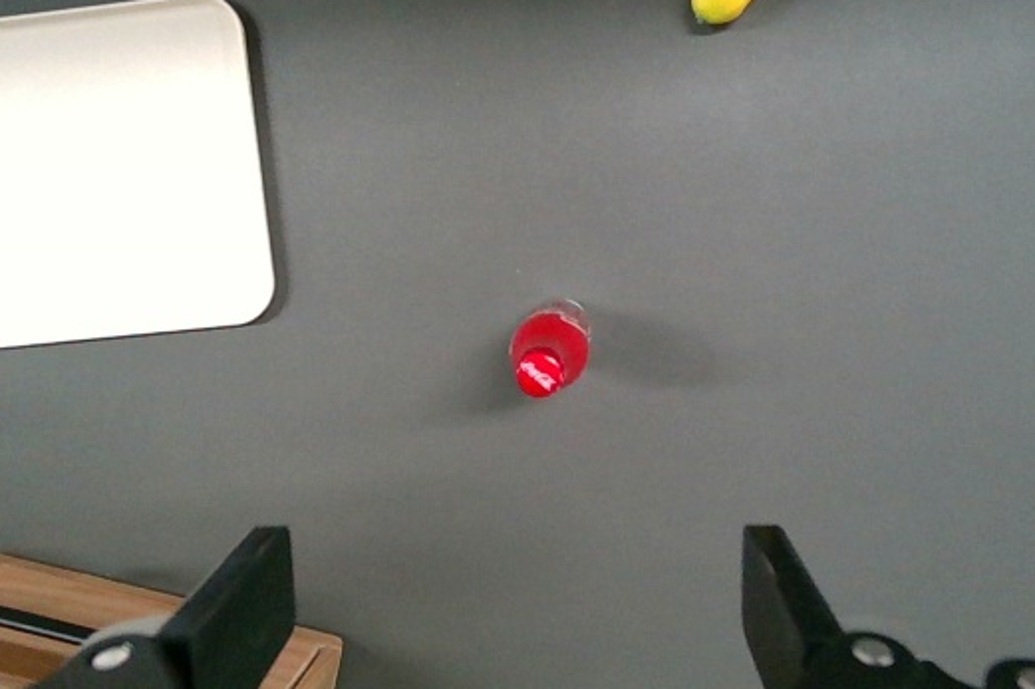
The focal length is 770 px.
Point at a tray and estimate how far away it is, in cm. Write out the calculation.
Position in the image: (72, 179)
Opposite edges: (66, 10), (97, 338)
Size in the image = √((97 − 66)² + (338 − 10)²) = 329 px
Physical size ≈ 26.7 cm
Depth = focal length × physical size / size in the image = 770 × 26.7 / 329 = 62.5 cm
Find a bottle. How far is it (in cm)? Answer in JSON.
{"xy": [549, 352], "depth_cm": 46.3}
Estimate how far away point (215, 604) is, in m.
0.113
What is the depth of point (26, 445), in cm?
63.5
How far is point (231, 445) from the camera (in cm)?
63.0
